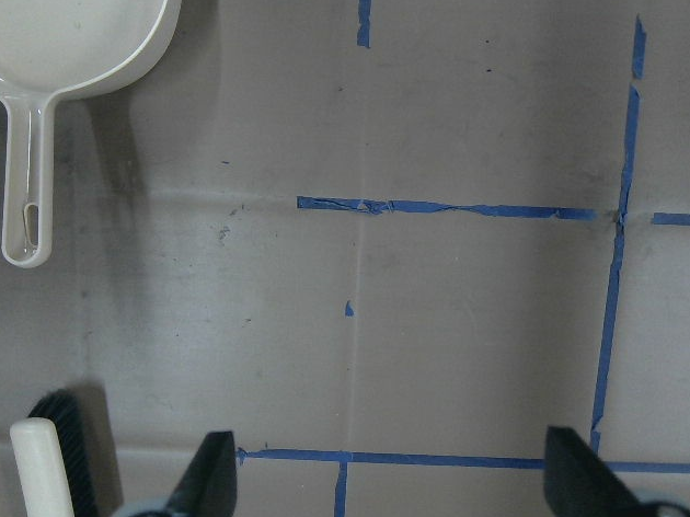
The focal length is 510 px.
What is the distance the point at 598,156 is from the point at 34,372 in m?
0.541

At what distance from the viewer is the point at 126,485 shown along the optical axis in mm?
480

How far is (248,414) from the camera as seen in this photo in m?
0.478

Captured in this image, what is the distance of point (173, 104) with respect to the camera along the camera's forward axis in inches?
17.19

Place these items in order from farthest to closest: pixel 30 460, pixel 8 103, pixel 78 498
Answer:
pixel 78 498, pixel 30 460, pixel 8 103

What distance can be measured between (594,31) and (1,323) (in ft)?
1.889

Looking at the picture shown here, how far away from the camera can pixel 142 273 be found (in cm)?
45.6

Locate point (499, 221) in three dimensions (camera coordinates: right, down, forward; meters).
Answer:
(0.137, -0.032, 0.449)

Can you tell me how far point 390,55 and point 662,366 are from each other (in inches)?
14.81

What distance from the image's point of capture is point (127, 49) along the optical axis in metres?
0.431

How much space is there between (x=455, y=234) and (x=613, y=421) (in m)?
0.236

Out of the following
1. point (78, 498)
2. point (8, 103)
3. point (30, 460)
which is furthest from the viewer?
point (78, 498)

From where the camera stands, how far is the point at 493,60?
42.5 centimetres

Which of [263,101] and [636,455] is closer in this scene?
[263,101]

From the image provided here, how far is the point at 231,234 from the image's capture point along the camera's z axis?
0.453m

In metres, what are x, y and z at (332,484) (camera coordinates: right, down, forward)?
(-0.012, 0.218, 0.488)

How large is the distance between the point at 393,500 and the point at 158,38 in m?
0.456

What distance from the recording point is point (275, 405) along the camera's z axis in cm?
47.7

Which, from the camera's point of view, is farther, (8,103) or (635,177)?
(635,177)

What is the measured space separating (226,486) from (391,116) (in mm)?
358

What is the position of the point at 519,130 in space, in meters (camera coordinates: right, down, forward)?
(0.150, -0.109, 0.435)

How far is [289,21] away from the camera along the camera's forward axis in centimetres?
42.5
